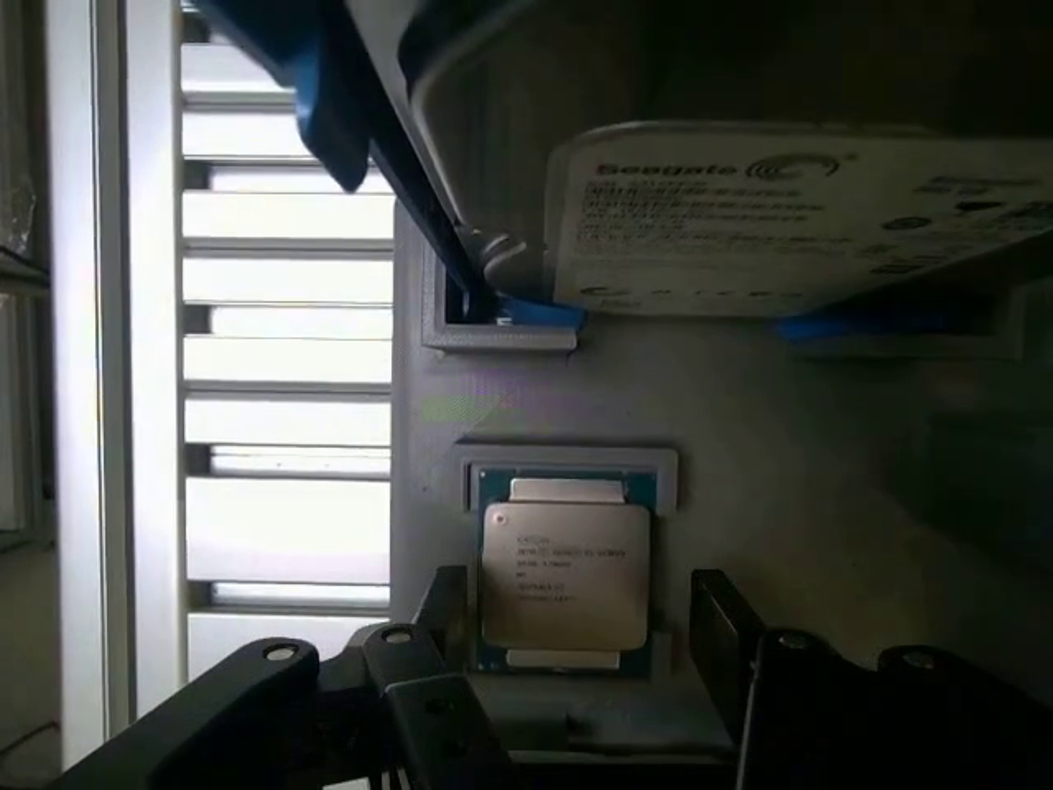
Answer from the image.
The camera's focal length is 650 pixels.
Please check if the small square silver-topped cpu's width goes beyond 7.2 centimetres. (yes/no)
No.
